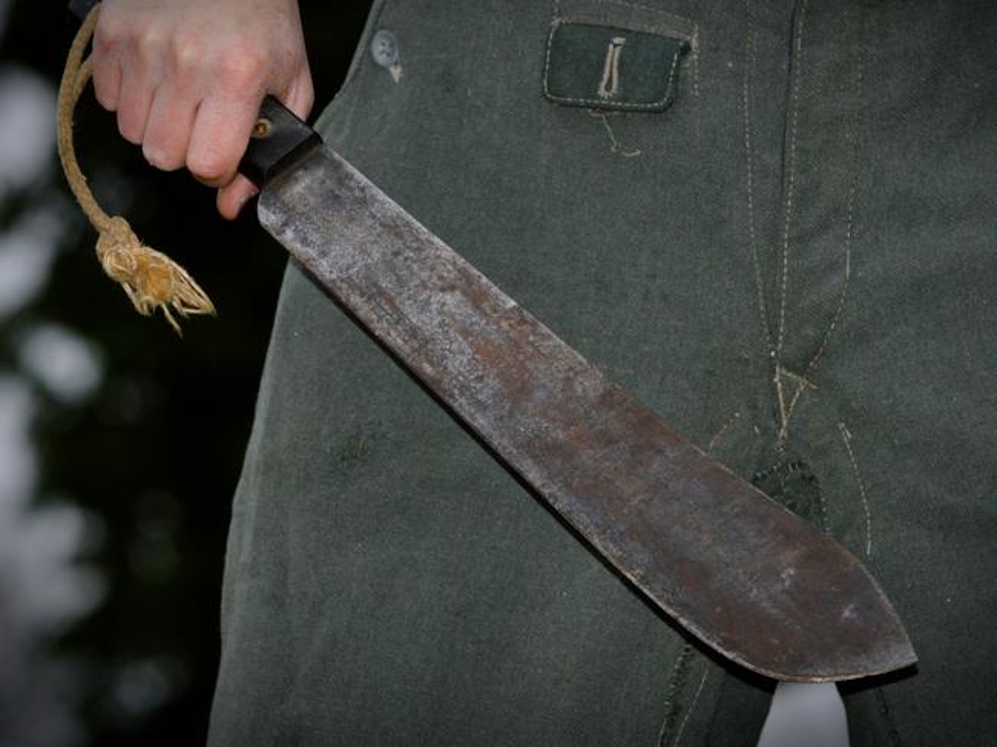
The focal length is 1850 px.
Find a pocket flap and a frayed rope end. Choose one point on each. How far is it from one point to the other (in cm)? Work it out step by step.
Pocket flap: at (611, 66), depth ~ 86.5 cm
Frayed rope end: at (149, 275), depth ~ 85.8 cm
Offset across the image ~ 23.6 cm
Depth offset = 86.5 - 85.8 = 0.7 cm
Straight-line distance = sqrt(offset across the image**2 + depth offset**2) = sqrt(23.6**2 + 0.7**2) = 23.6 cm
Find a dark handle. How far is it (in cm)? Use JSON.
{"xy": [276, 143], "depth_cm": 83.6}
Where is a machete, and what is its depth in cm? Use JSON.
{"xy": [575, 430], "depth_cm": 78.4}
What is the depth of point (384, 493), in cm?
86.0
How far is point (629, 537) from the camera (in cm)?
76.9
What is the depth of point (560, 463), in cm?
78.0
